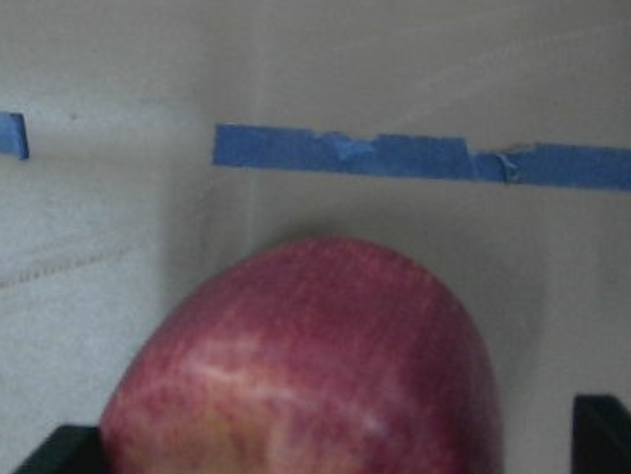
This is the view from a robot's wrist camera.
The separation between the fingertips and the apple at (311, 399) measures 2 cm.
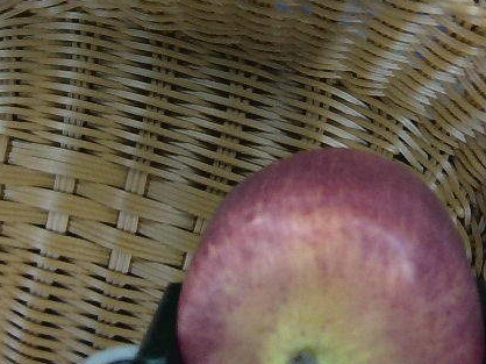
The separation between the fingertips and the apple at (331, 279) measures 4 cm.
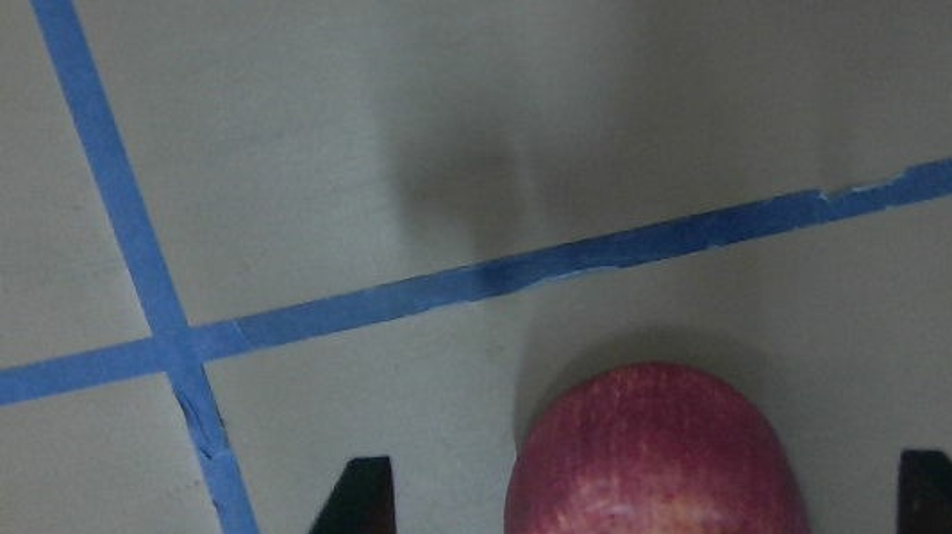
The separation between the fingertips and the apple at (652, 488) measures 2 cm.
